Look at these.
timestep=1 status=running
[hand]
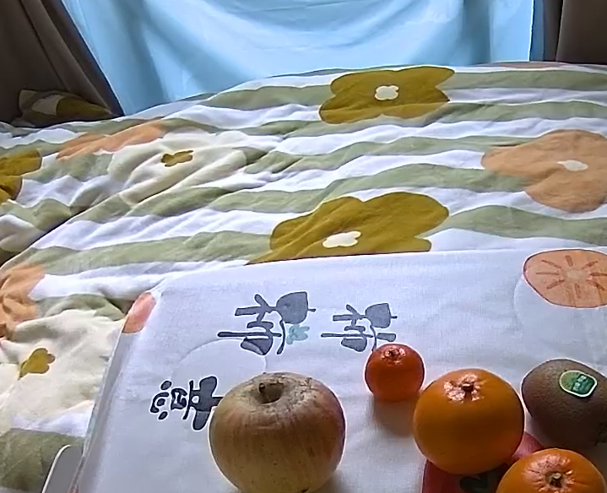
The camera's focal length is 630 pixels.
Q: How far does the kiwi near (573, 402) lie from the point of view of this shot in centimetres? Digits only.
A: 31.4
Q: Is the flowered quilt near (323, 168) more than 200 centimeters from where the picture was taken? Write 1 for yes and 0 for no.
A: 0
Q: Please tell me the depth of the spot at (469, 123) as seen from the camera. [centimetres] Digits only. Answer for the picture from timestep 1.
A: 116.2
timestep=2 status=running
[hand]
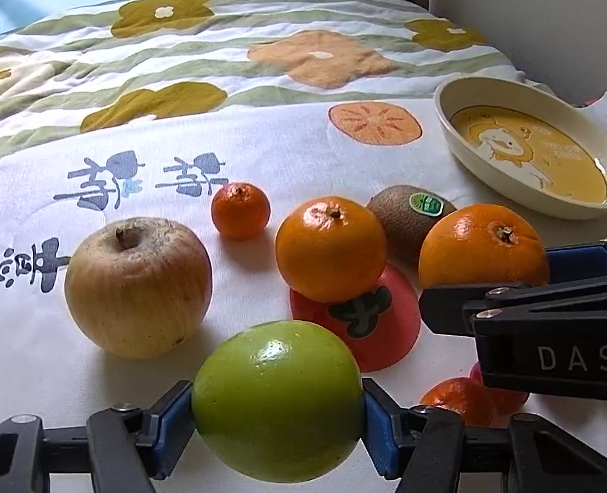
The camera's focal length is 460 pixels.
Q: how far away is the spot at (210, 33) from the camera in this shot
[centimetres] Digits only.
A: 97.8
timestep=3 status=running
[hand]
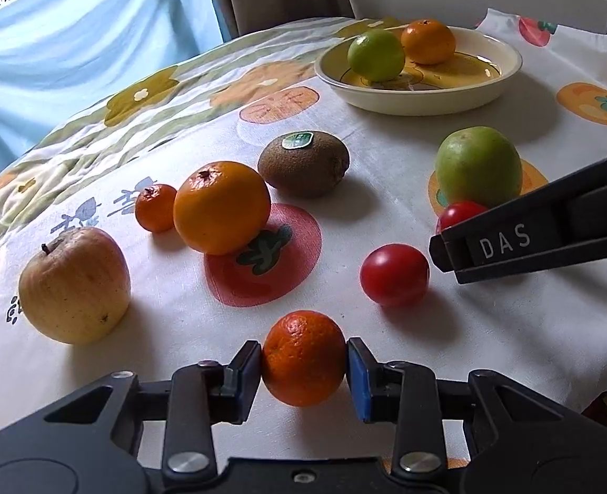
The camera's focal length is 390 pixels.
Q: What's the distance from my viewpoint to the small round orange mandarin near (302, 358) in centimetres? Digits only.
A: 13.6
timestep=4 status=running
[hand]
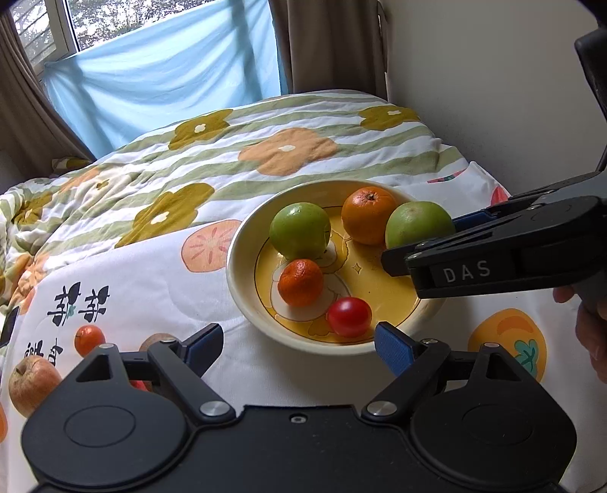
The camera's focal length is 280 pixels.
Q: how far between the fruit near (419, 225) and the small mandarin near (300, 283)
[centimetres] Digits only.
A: 10.1
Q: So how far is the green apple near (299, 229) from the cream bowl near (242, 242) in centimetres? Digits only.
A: 6.1
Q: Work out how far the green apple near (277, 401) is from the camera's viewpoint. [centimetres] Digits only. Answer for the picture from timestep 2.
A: 11.5
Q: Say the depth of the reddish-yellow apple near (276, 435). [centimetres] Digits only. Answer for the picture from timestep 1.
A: 30.2
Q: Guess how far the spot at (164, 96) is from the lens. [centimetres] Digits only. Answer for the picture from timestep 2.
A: 75.3
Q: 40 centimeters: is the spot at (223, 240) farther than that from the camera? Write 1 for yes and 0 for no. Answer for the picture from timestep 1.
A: 1
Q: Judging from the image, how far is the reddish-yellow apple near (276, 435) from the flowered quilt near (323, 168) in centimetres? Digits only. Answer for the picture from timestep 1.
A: 83.6
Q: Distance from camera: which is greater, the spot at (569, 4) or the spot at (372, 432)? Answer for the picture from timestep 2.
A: spot at (569, 4)
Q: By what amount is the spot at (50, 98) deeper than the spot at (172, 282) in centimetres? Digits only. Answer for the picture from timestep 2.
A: 59.4
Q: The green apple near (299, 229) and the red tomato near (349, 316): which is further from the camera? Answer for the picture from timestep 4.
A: green apple
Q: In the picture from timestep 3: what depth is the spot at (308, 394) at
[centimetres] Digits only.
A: 13.7
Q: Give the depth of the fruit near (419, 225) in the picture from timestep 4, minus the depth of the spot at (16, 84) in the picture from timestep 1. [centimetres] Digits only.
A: -156.4
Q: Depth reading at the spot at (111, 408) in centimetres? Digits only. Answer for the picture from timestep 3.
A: 7.6
